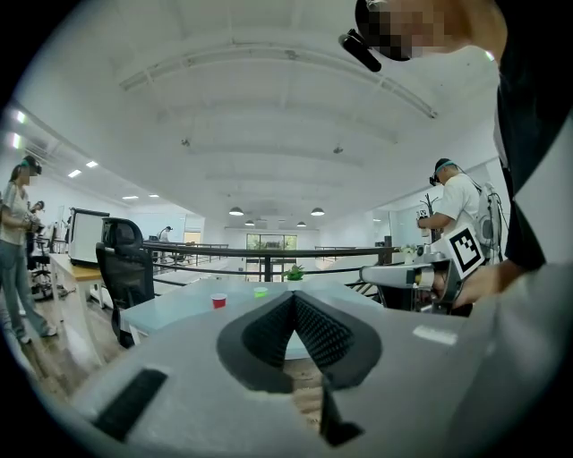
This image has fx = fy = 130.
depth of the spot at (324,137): 2.94 meters
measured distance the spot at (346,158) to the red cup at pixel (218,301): 4.46 meters
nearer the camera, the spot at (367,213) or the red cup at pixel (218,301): The red cup at pixel (218,301)
